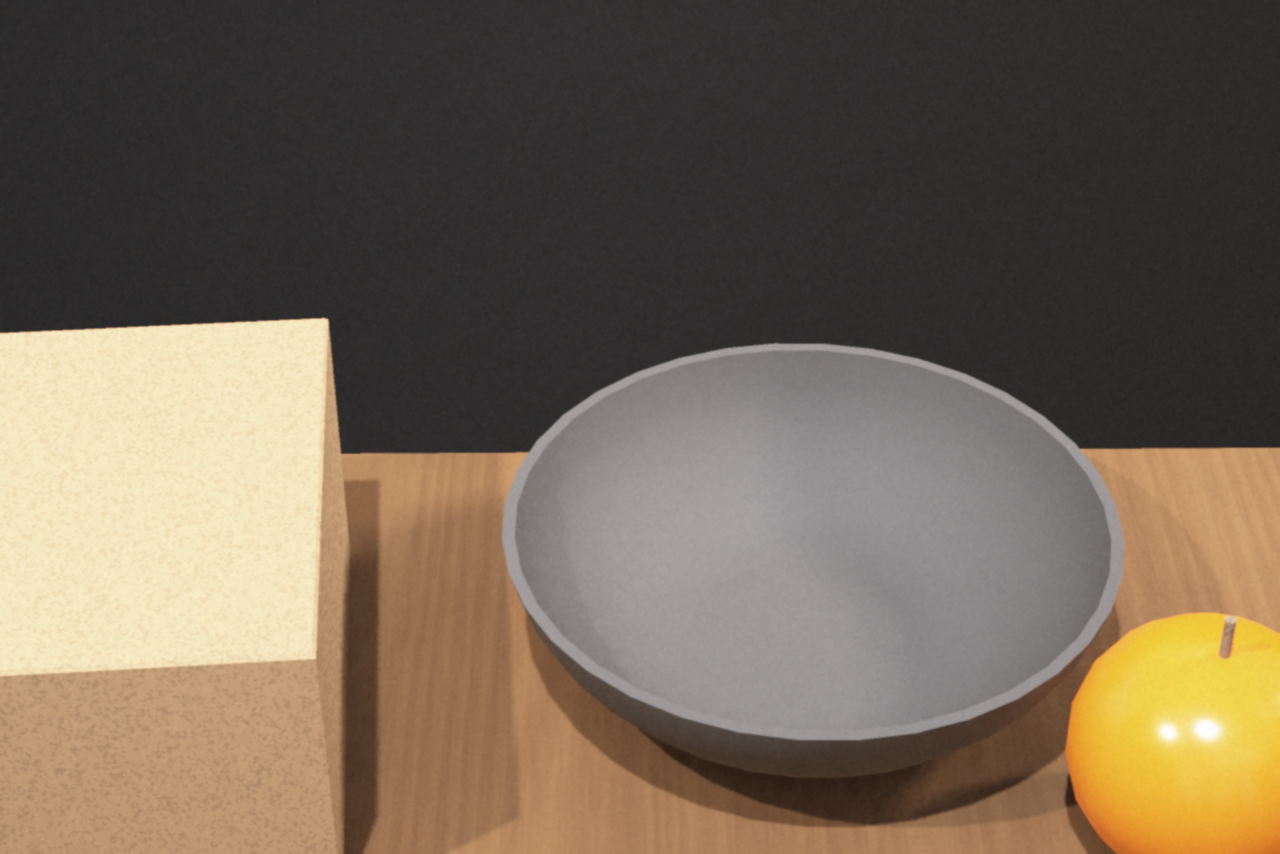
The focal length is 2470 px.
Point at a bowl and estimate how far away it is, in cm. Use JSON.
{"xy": [812, 556], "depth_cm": 63.3}
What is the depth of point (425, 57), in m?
0.900
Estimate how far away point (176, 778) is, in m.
0.517
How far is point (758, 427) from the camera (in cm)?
64.5
